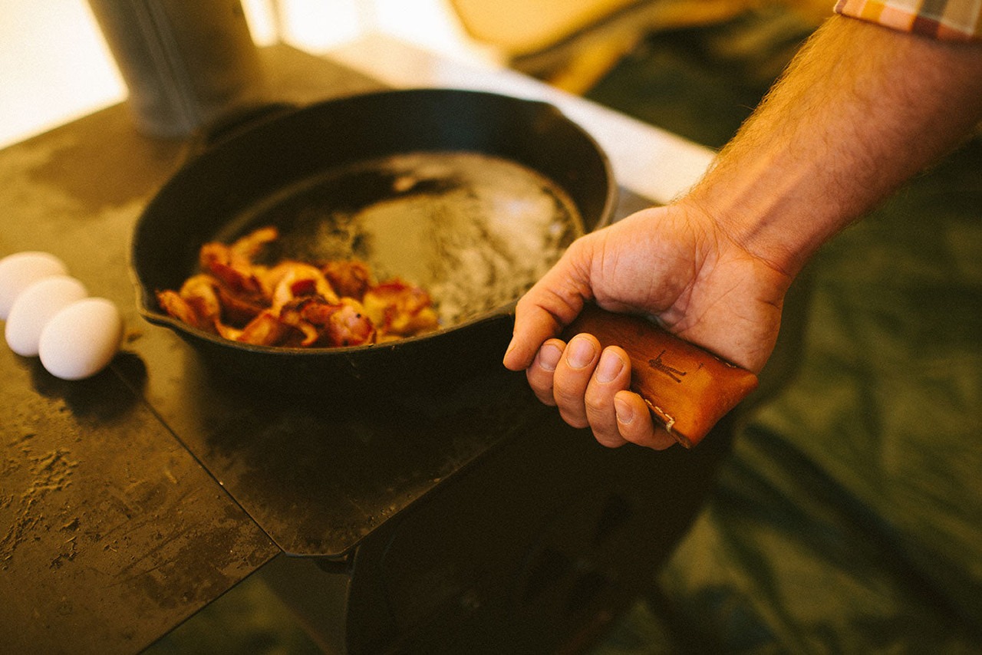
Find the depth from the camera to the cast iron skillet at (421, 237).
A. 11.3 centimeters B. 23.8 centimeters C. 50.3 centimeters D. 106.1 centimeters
C
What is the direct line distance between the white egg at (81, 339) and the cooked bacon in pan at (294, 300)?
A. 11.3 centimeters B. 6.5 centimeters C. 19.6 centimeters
A
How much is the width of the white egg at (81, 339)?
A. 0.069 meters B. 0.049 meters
B
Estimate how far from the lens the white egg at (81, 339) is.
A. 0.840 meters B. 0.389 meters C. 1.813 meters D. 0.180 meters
B
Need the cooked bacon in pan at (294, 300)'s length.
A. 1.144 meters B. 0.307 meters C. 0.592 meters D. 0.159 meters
D
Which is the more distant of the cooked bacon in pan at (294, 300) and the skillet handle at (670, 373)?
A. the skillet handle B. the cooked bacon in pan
B
